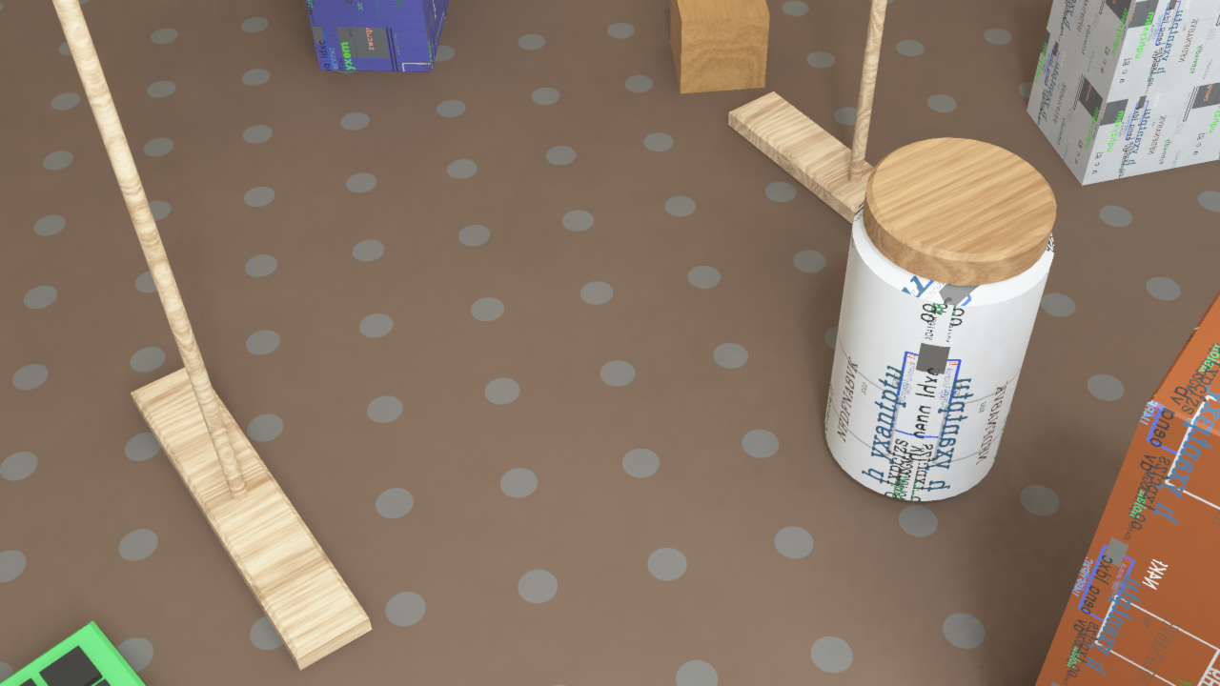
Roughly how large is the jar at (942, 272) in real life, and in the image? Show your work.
True size ≈ 14.5 cm
Edges: (880, 492), (980, 142)
Apparent size = √((980 - 880)² + (492 - 142)²) = 364 px
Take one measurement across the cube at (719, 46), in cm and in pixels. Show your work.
True size ≈ 5.0 cm
Edges: (671, 46), (766, 46)
Apparent size = 766 - 671 = 95 px
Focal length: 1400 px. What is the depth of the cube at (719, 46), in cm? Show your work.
Distance = focal length · true size / apparent size = 1400 · 5.0 / 95 = 73.7 cm
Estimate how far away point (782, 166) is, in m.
0.709
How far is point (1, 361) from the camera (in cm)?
63.2
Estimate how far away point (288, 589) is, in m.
0.531
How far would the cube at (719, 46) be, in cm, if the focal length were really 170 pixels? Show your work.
Distance = focal length · true size / apparent size = 170 · 5.0 / 95 = 8.9 cm
